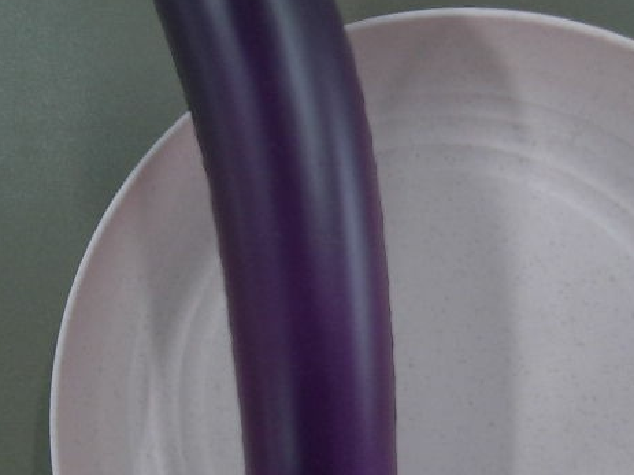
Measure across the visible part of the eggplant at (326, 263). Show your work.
Real size ~ 4.6 cm
Opposite edges: (225, 283), (385, 253)
Size in pixels = sqrt((385 - 225)**2 + (283 - 253)**2) = 163 px
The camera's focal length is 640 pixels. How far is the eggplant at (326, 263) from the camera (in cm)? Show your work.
Depth = focal length * real size / size in pixels = 640 * 4.6 / 163 = 18.1 cm
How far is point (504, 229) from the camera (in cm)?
19.9
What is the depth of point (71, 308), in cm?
19.3
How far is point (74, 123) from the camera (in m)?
0.239
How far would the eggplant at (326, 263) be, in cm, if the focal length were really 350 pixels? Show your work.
Depth = focal length * real size / size in pixels = 350 * 4.6 / 163 = 9.9 cm
